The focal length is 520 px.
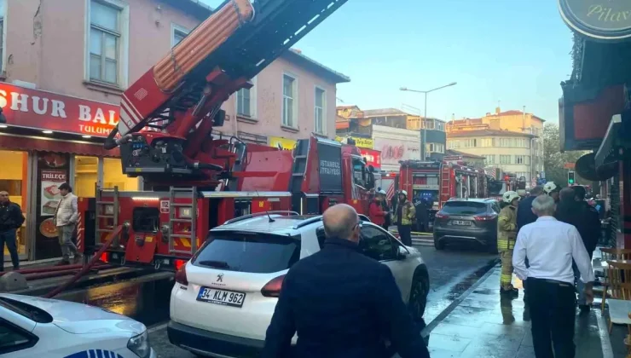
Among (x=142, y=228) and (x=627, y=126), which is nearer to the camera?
(x=627, y=126)

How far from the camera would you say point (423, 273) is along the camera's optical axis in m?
6.89

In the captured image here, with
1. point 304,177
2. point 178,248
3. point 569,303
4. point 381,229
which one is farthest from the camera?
point 304,177

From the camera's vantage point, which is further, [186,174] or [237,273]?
[186,174]

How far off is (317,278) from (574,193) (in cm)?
579

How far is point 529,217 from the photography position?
7359mm

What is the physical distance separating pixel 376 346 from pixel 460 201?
41.6 feet

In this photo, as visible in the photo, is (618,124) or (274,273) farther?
(618,124)

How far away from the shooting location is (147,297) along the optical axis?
27.8 ft

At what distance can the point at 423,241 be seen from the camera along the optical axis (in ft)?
55.1

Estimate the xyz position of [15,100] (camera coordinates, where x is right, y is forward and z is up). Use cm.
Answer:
(-602, 1049, 159)

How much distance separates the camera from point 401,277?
19.8 feet

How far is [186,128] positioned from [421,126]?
5528 cm

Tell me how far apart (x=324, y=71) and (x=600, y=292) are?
54.1 feet

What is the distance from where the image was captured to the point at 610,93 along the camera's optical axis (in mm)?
9773

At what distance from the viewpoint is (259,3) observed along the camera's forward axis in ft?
26.6

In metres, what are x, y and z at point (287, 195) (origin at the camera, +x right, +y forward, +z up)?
(-0.52, 9.85, -0.31)

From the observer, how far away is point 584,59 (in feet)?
22.5

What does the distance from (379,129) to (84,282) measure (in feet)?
122

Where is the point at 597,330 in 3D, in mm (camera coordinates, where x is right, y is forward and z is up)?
(3429, 6352, -1841)

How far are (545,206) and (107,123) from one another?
10.7 m

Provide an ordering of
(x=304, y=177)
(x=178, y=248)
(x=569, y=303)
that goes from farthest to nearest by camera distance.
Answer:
(x=304, y=177) > (x=178, y=248) > (x=569, y=303)

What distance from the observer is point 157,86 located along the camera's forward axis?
8680mm
